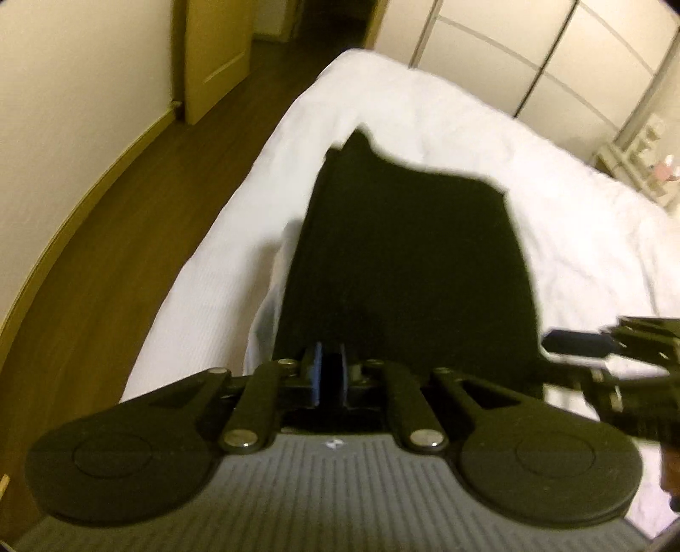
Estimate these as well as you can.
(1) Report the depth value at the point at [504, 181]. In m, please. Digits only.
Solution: 0.577
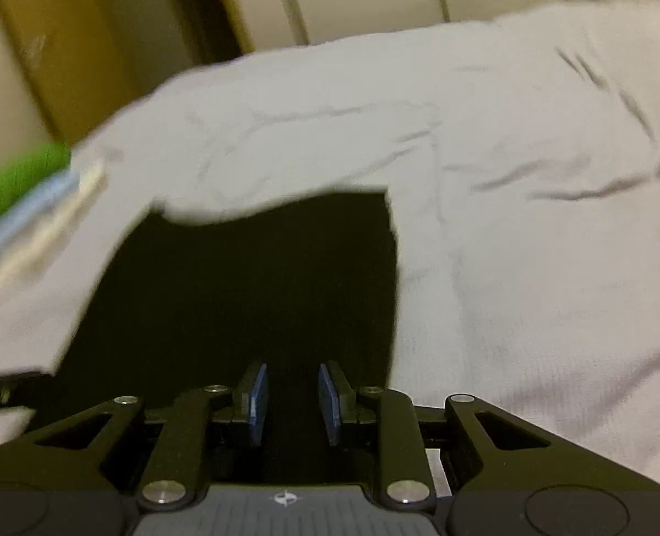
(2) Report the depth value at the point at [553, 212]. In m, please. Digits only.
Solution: 0.333
